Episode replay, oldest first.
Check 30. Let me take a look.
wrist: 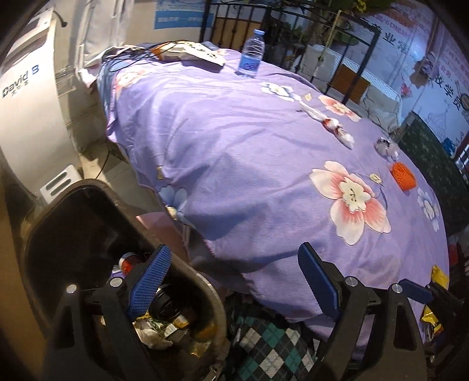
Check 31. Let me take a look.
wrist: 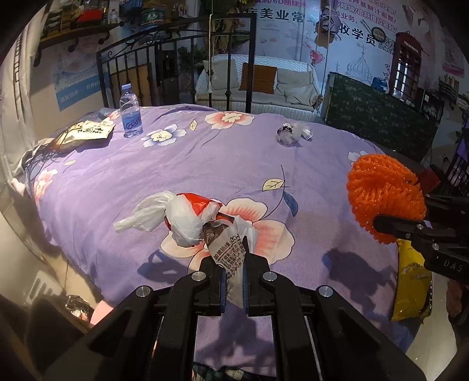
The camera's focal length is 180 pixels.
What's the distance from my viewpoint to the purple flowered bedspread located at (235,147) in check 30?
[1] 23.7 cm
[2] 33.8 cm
[1]
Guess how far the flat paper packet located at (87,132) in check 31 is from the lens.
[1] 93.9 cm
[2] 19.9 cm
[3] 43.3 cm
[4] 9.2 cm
[3]
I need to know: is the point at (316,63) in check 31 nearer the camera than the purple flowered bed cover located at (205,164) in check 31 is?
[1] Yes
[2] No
[2]
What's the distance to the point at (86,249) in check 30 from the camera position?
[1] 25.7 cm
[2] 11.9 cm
[1]
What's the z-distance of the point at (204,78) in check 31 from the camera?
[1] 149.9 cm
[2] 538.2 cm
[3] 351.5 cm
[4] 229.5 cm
[1]
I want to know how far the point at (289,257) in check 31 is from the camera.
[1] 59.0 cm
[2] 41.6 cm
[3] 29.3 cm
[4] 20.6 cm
[4]
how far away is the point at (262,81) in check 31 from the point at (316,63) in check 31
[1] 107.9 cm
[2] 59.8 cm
[1]
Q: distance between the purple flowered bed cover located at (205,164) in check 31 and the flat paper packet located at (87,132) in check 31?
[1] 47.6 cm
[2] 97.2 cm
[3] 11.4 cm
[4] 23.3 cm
[1]
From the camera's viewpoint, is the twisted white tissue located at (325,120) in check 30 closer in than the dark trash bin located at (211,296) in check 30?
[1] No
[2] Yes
[1]
